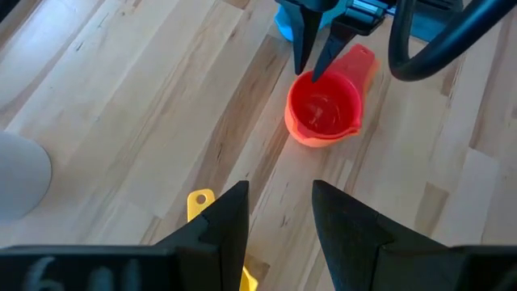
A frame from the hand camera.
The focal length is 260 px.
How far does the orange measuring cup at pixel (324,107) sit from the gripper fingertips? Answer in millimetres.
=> Close to 242 millimeters.
